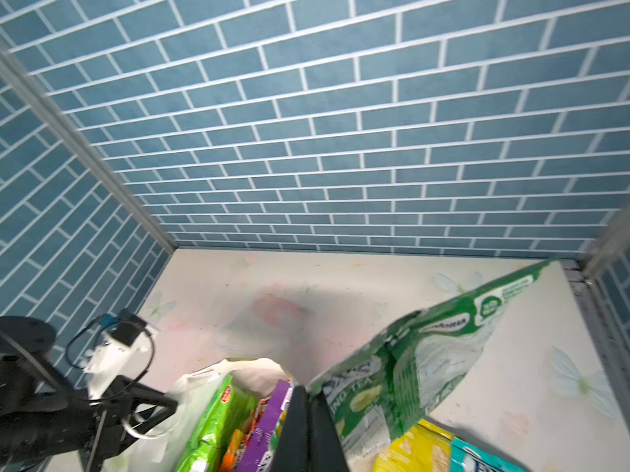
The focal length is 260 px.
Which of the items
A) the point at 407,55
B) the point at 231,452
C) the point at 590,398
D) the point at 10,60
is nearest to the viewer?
the point at 231,452

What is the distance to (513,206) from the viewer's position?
56.2 centimetres

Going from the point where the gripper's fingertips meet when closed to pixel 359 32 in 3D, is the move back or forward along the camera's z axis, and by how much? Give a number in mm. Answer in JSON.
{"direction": "forward", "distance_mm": 316}

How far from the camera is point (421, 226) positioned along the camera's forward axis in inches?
26.00

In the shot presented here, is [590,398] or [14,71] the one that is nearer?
[590,398]

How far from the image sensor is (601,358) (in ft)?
1.682

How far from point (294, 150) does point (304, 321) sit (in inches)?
15.28

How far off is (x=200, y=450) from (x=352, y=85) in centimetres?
57.2

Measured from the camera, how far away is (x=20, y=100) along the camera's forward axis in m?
0.553

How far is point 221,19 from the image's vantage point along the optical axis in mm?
425

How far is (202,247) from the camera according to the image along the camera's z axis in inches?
36.83

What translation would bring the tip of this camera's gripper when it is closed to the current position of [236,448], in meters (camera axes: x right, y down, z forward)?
(-0.105, 0.222, 0.262)

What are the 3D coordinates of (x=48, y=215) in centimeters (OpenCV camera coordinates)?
(-64.0, -4.6, 60.3)

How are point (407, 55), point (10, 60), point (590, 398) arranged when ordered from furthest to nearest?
point (10, 60) → point (590, 398) → point (407, 55)

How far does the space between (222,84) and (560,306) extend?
80.8cm

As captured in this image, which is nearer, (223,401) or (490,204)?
(223,401)

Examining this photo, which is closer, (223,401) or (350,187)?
(223,401)

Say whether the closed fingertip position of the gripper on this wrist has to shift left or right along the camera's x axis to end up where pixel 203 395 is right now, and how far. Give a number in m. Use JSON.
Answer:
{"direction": "left", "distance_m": 0.161}

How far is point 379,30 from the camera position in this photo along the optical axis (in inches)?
15.89

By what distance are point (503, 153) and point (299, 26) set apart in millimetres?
399

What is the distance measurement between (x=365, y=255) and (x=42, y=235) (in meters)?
0.808

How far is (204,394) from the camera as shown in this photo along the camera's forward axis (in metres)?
0.377

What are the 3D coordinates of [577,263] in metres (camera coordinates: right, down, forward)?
(0.592, 0.059, 0.629)

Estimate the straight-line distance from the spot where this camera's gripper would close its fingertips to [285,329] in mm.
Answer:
600

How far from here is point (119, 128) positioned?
2.060 feet

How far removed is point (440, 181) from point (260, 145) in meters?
0.387

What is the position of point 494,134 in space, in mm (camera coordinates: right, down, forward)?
(304, -161, 473)
